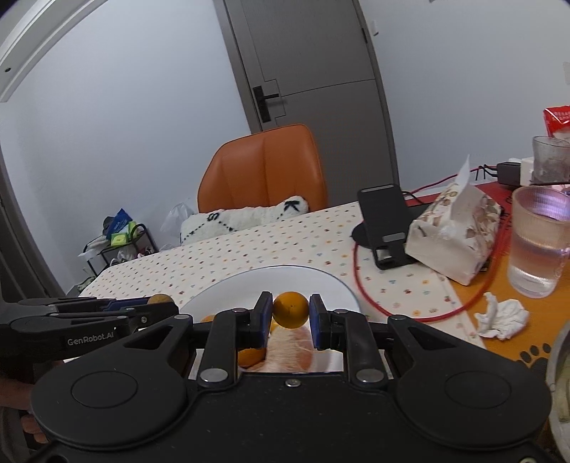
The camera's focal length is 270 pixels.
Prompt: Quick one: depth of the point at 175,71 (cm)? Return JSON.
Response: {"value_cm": 137.8}

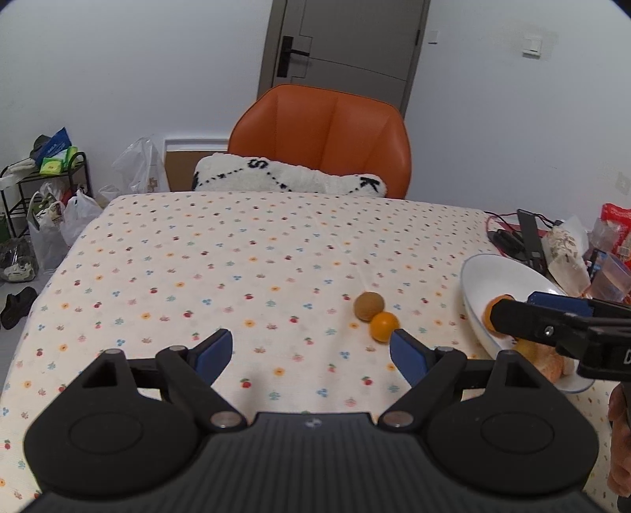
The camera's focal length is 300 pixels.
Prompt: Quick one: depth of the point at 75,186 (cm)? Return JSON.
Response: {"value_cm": 117.0}

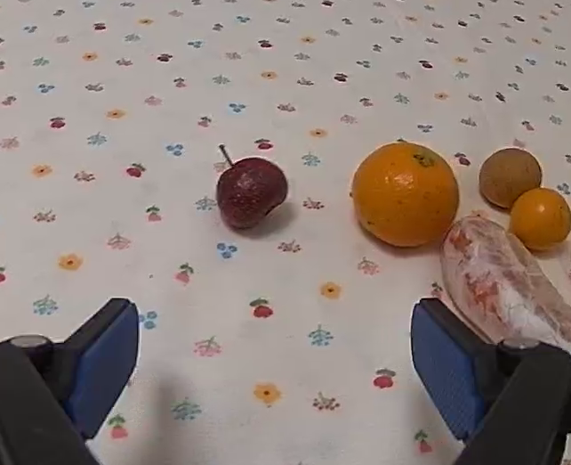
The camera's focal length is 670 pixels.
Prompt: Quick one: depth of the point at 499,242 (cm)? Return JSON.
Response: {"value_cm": 23.4}

